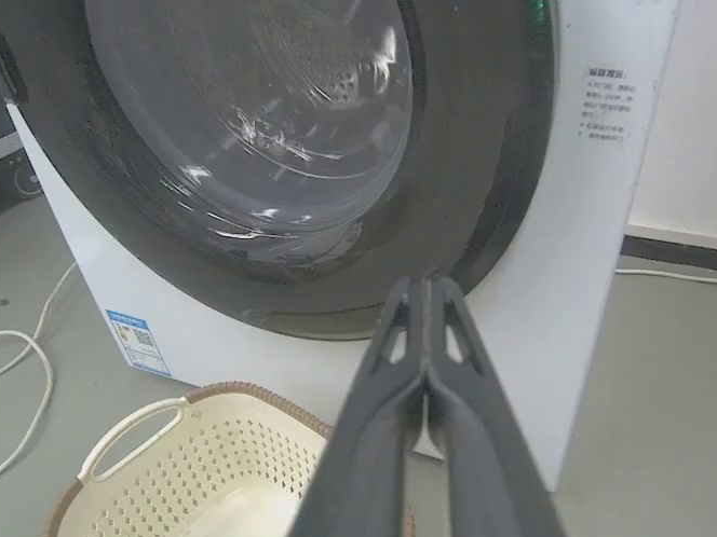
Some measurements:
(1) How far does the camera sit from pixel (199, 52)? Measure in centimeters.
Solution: 47.7 cm
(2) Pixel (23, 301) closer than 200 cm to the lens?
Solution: yes
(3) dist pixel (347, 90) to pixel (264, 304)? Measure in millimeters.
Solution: 210 mm
